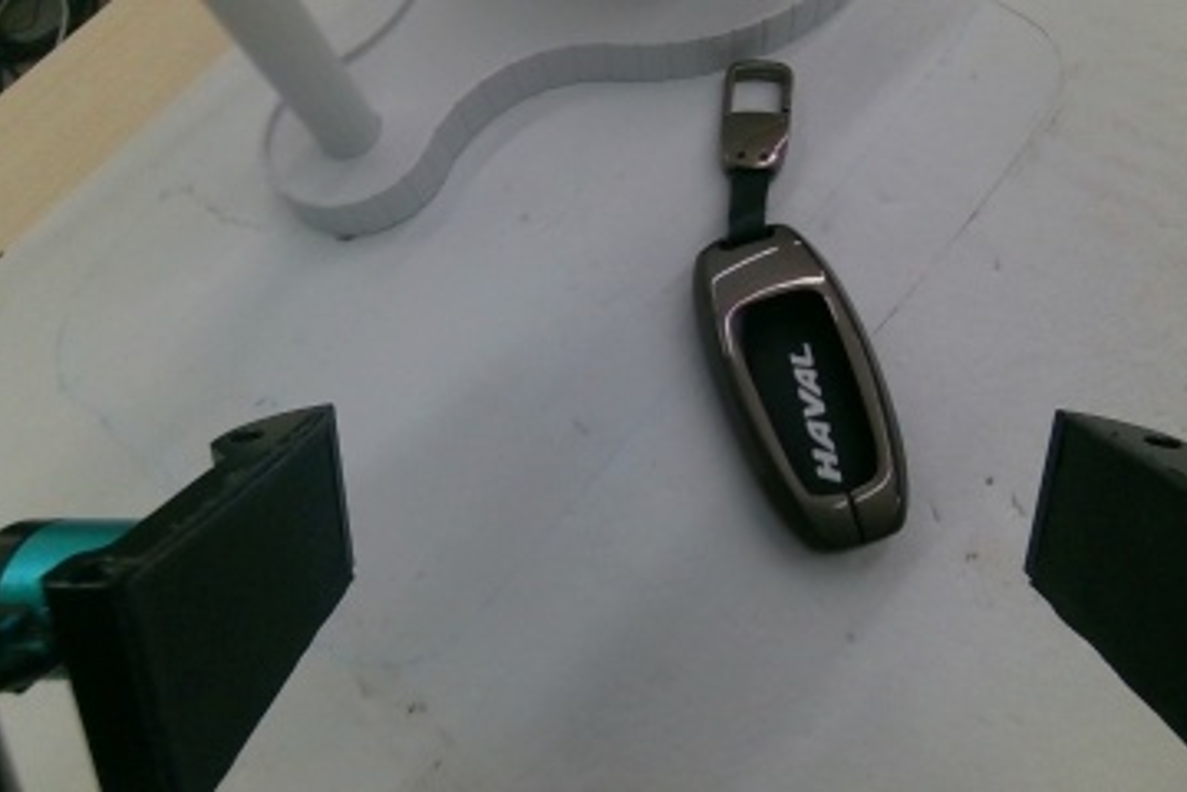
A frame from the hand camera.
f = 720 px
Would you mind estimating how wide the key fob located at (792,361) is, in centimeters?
3.8 cm

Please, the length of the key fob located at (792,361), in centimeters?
It measures roughly 8.2 cm.

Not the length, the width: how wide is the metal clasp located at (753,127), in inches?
That'd be about 0.8 in.

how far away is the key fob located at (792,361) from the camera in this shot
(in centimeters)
Roughly 18.2 cm.

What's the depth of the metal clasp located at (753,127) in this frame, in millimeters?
Its depth is about 216 mm.

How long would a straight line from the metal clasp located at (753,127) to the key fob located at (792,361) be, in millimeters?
They're about 80 mm apart.

